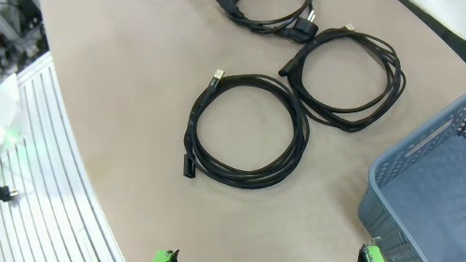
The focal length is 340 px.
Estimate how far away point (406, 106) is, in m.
0.46
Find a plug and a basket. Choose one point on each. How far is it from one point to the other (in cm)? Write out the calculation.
Plug: at (303, 32), depth ≈ 48.4 cm
Basket: at (460, 204), depth ≈ 39.4 cm
Difference in the image plane ≈ 32.4 cm
Depth difference = 48.4 - 39.4 = 9.0 cm
Straight-line distance = √(difference in the image plane² + depth difference²) = √(32.4² + 9.0²) = 33.6 cm
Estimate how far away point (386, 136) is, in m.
0.44
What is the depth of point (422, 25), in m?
0.51
